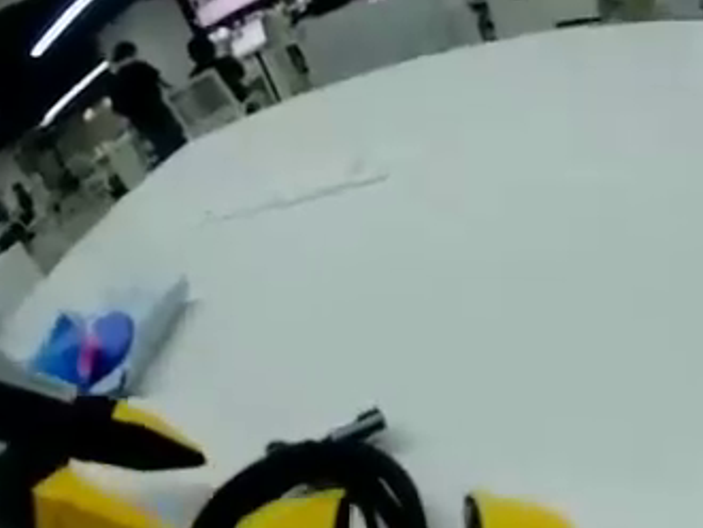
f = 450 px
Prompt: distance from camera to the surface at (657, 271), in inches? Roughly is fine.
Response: Looks like 8 inches.

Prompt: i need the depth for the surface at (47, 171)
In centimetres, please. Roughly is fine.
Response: 488 centimetres.

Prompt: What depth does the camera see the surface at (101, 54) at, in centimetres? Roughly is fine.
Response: The camera is 480 centimetres from the surface at (101, 54).

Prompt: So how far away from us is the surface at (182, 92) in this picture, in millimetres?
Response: About 2731 millimetres.

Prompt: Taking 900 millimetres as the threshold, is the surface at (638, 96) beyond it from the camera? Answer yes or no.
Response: no

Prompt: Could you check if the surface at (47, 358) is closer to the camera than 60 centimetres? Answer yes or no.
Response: yes

